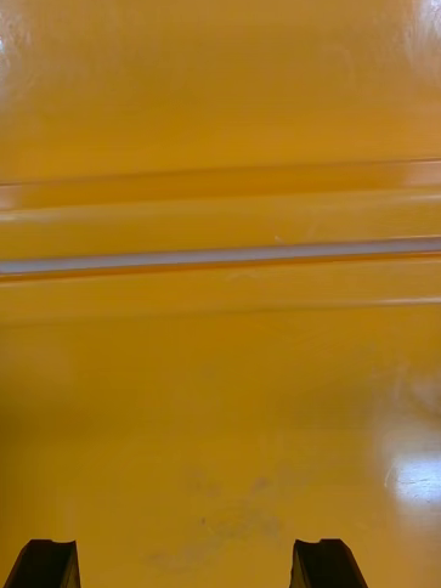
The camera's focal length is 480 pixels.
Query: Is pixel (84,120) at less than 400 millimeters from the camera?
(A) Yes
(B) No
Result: A
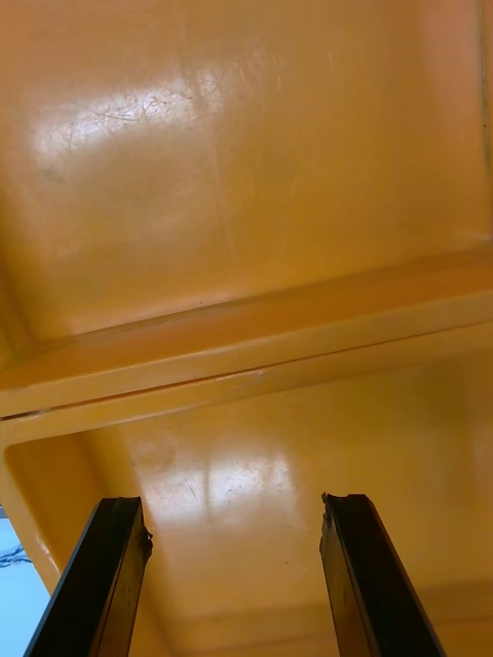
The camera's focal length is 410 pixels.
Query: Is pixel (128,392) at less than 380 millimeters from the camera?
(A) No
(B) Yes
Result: B
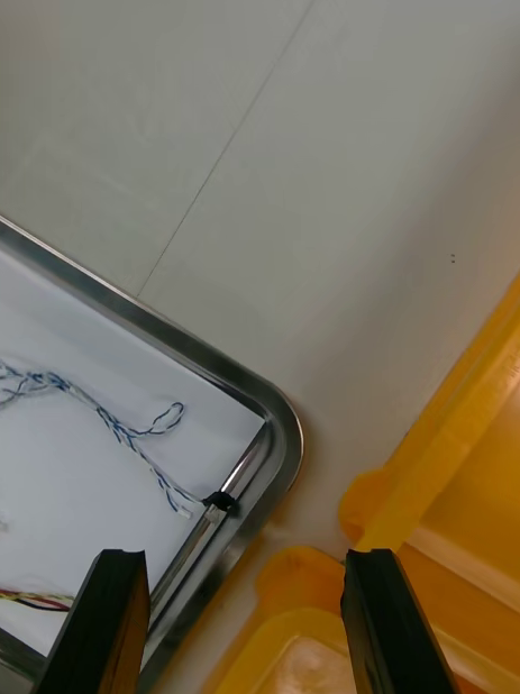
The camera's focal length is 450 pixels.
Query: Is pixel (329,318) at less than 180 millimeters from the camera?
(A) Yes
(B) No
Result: B
